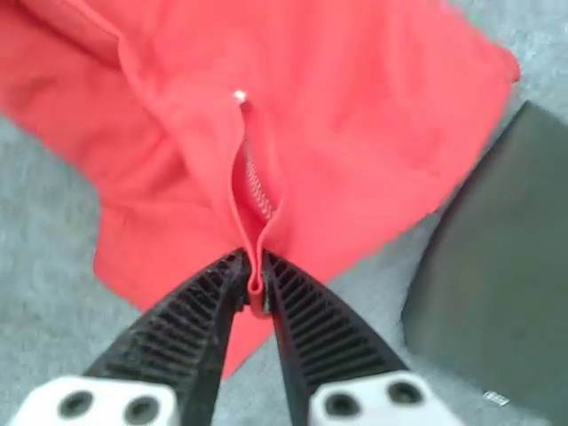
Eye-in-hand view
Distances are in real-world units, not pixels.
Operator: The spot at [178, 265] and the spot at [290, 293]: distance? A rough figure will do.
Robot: 111 mm
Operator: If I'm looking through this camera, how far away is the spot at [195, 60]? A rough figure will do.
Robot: 197 mm
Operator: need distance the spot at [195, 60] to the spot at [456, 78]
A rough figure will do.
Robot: 126 mm
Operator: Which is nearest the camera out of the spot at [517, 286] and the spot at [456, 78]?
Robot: The spot at [456, 78]
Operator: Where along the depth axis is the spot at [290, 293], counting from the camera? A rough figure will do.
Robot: 115 mm
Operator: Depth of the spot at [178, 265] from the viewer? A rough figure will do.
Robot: 212 mm
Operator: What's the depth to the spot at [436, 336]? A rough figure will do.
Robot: 223 mm
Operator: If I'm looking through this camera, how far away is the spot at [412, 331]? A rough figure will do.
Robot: 224 mm
